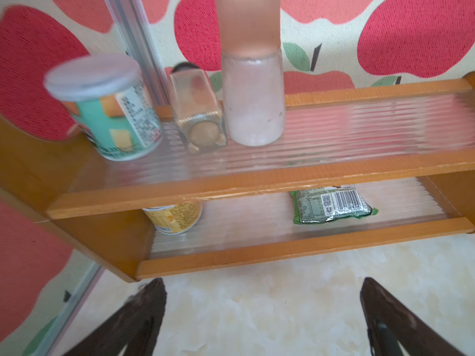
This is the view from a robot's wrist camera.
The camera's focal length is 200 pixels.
[request] Suppose a half-photo thumbnail must exclude the part of the wooden rack @ <82, 194>. Which half, left or right, should it show?
[reply] Right.
[request] Someone sees this photo reflected in a mirror. Which half, right or left, should they look at to find the green packet @ <326, 204>?
[reply] Left.
